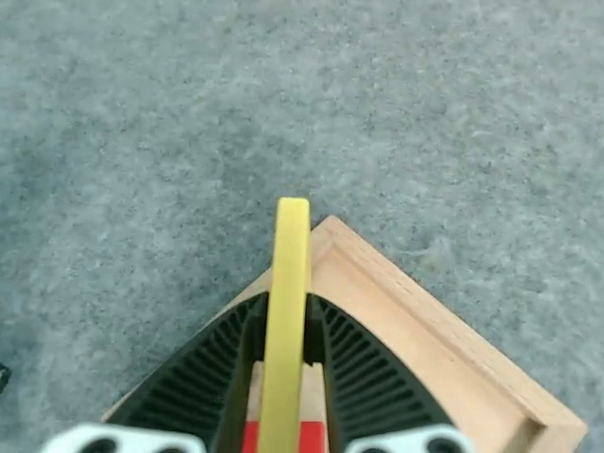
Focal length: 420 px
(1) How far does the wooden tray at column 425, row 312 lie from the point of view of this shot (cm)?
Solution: 16.4 cm
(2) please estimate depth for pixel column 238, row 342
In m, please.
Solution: 0.103 m
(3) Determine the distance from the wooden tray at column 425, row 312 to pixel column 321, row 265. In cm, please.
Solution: 4.6 cm
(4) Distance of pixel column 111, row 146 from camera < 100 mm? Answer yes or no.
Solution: no
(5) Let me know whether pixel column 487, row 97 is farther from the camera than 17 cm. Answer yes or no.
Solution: yes
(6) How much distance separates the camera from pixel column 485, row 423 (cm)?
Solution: 15.0 cm
